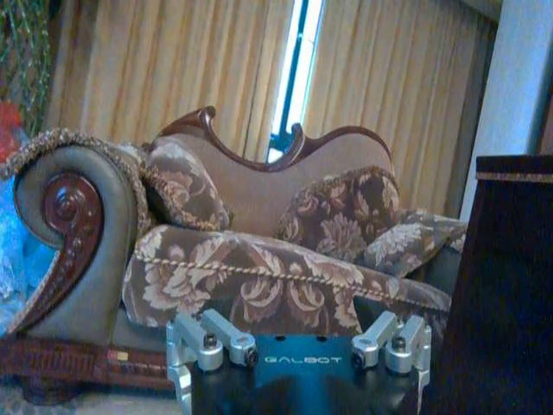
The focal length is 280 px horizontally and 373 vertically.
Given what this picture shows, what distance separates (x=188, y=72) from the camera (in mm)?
2212

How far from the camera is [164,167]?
37.21 inches

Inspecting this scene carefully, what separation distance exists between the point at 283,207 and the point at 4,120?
1.351 m

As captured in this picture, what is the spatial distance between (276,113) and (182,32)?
34.31 inches

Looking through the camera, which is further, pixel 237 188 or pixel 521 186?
pixel 237 188

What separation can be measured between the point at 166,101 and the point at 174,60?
249 millimetres

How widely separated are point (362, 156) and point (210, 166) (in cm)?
106.5

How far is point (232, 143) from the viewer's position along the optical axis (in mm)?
2350

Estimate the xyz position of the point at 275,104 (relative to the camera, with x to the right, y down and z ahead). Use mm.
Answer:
(-44, -675, 2357)

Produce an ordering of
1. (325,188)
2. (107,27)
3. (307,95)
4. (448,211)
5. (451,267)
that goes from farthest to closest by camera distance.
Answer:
(448,211) > (307,95) > (107,27) > (325,188) > (451,267)

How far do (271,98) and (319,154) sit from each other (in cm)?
66.1

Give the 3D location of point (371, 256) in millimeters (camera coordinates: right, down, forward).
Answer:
(494, 183, 1533)

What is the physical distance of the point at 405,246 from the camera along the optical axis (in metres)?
1.397

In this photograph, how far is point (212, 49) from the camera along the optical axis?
2.229 metres

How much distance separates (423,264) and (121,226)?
130.2 cm

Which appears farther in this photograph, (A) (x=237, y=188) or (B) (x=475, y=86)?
(B) (x=475, y=86)

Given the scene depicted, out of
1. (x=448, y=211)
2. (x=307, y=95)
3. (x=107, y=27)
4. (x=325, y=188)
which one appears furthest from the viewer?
(x=448, y=211)

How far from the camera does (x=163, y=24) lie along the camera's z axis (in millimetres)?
2128

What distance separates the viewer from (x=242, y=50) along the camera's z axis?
2.279 m

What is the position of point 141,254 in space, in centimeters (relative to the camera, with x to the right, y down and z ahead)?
(-39.9, 9.3, 80.2)

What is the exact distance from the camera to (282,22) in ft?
7.612

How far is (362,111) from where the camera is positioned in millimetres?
2665
